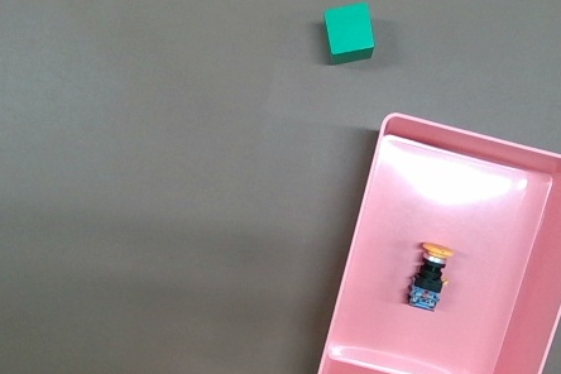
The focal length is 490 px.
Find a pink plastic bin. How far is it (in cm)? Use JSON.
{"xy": [512, 206], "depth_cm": 60.7}
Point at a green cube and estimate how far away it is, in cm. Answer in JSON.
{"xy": [349, 27], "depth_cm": 53.7}
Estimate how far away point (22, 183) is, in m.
0.619
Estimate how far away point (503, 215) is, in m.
0.610
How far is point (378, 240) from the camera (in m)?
0.619
